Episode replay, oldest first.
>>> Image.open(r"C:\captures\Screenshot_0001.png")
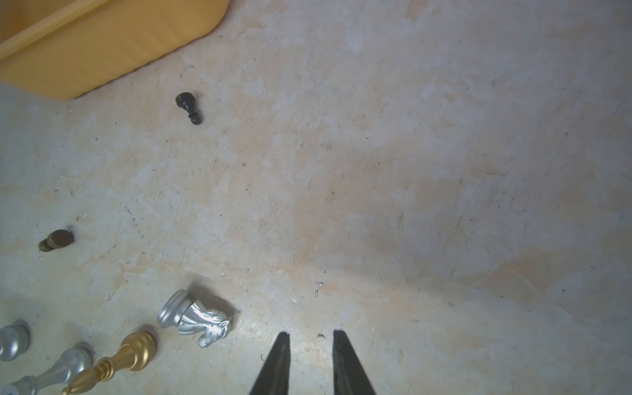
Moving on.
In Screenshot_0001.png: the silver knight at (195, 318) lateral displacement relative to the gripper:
left: 92 millimeters
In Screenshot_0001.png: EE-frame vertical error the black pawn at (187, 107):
up: 74 millimeters
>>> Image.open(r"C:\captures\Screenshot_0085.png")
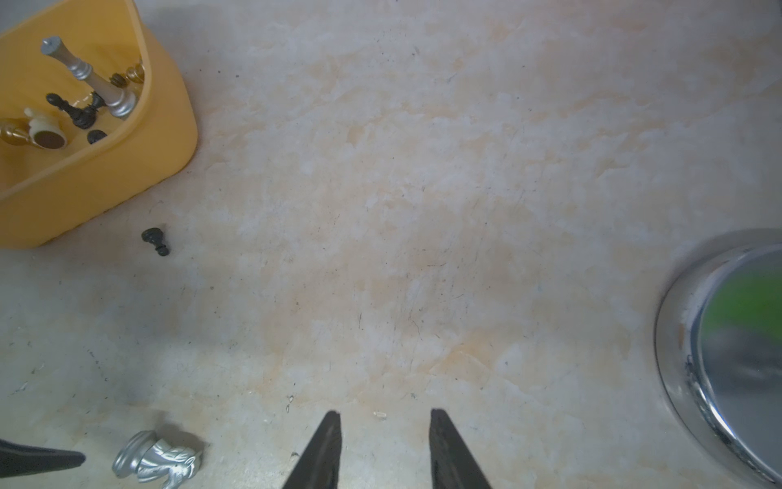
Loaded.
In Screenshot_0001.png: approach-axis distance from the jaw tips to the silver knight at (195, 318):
55 millimeters
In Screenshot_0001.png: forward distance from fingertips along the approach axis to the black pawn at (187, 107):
145 millimeters
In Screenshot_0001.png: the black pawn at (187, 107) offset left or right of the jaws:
left: 111 millimeters
